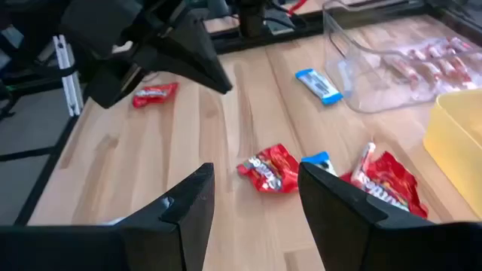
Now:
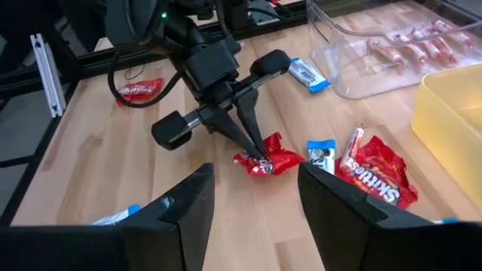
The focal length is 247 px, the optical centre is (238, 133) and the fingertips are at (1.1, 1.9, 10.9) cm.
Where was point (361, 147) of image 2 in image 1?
[372, 161]
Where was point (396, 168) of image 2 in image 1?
[407, 185]
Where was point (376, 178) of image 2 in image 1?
[387, 193]
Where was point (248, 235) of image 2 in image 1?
[258, 243]
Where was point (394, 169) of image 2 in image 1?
[405, 186]
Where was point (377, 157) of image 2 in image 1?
[388, 173]
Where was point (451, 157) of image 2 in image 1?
[463, 177]
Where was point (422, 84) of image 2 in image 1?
[437, 103]
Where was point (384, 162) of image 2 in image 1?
[395, 179]
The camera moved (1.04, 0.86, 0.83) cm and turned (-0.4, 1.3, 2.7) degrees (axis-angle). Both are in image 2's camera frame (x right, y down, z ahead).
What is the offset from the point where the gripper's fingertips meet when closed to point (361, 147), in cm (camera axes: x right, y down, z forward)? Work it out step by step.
In image 1: (372, 161)
Lens distortion: small
Without the rotation = (372, 161) rotated by (0.4, -1.3, -2.7) degrees = (366, 153)
Disparity in y = 153 - 147 = 6 px, too small to triangulate
Depth by eye ≈ 29.5 cm
Right of the camera = (x - centre x) · depth / focal length = (361 - 238) · 29.5 / 247 = 14.7 cm
Down from the camera = (y - centre y) · depth / focal length = (147 - 133) · 29.5 / 247 = 1.7 cm
From the fingertips = (right, down, depth) - fingertips = (14.7, 1.7, 29.5) - (1.1, 1.9, 10.9) = (13.6, -0.2, 18.6) cm
Is that point where the fingertips would close? no
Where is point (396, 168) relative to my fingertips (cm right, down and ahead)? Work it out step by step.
In image 1: (407, 185)
Lens distortion: small
Without the rotation = (407, 185) rotated by (0.4, -1.3, -2.7) degrees = (401, 175)
Disparity in y = 175 - 168 = 7 px, too small to triangulate
Depth by eye ≈ 25.9 cm
Right of the camera ≈ 16.8 cm
Down from the camera ≈ 3.7 cm
From the fingertips = (right, down, depth) - fingertips = (16.8, 3.7, 25.9) - (1.1, 1.9, 10.9) = (15.7, 1.8, 15.0) cm
Is that point where the fingertips would close? no
